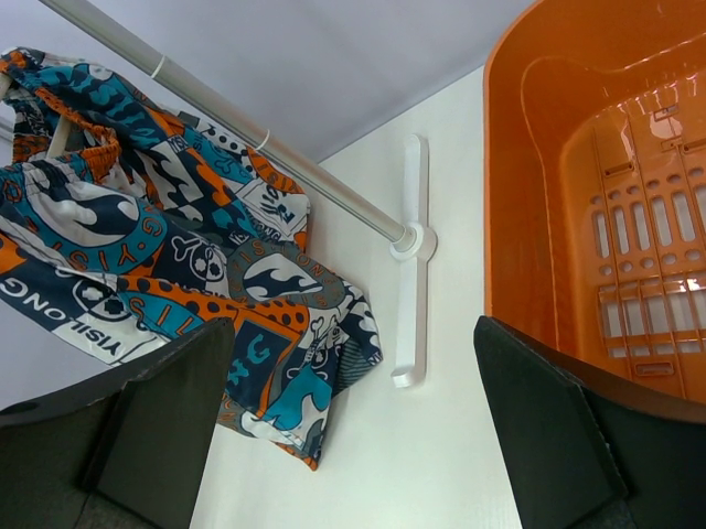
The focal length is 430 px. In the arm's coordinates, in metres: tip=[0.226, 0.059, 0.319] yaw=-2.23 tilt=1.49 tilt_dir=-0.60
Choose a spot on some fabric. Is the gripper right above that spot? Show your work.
Fabric: at (140, 236)
Where the gripper would land: (603, 455)
Error right in the picture ≈ -0.275 m
Error up in the picture ≈ 0.190 m
Picture right, in the arm's axes = (cos(yaw), sin(yaw)) = (cos(-2.23), sin(-2.23)) = (-0.612, -0.790)
Picture up, in the arm's axes = (-sin(yaw), cos(yaw)) = (0.790, -0.612)
Move = error right × picture right + error up × picture up = -0.275 × (-0.612, -0.790) + 0.190 × (0.790, -0.612) = (0.318, 0.101) m
New position = tip + move = (0.226, 0.059) + (0.318, 0.101) = (0.544, 0.160) m
Distance to move = √(0.318² + 0.101²) = 0.334 m
Lined up (within 0.02 m)? 0.334 ≥ 0.02, so no
